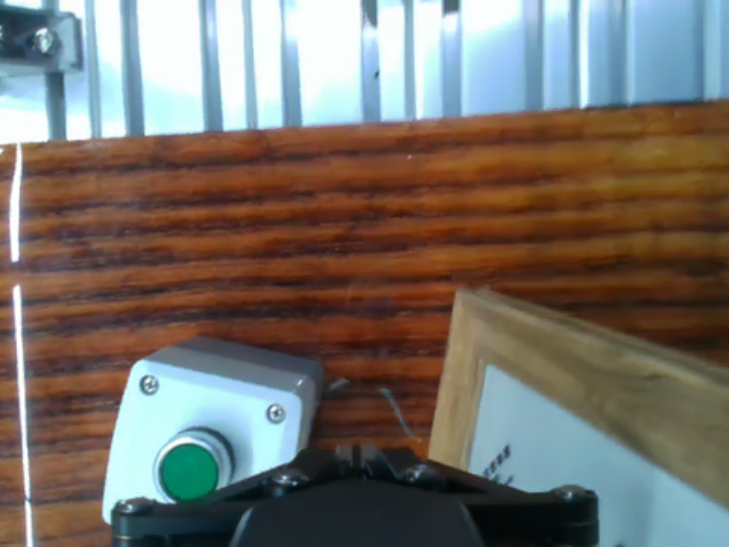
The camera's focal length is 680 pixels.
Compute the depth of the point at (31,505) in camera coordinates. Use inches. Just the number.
16.3
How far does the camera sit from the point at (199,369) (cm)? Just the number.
32.7
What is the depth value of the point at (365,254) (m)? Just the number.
0.406
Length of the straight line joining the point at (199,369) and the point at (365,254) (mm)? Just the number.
125
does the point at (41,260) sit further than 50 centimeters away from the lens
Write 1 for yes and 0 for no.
0
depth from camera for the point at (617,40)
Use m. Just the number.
0.397
